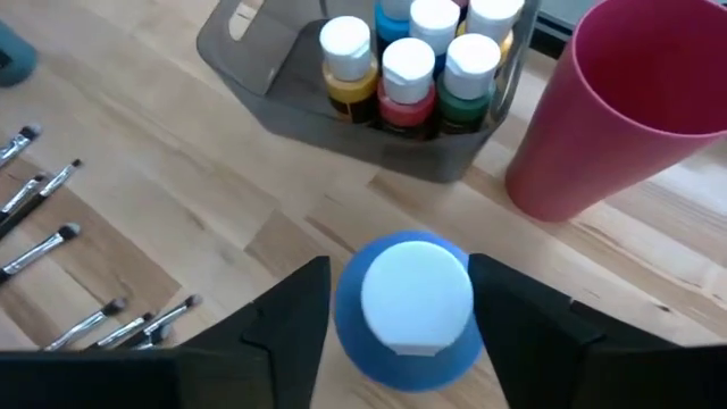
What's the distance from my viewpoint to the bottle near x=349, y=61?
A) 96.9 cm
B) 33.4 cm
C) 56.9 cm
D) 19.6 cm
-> D
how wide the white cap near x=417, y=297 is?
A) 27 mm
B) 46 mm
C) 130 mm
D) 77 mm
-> A
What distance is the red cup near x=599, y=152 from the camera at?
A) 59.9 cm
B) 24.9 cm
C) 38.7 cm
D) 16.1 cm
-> D
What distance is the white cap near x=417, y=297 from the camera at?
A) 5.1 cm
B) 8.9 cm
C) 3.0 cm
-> B
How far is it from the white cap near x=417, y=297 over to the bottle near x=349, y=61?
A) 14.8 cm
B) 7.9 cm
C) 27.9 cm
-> A
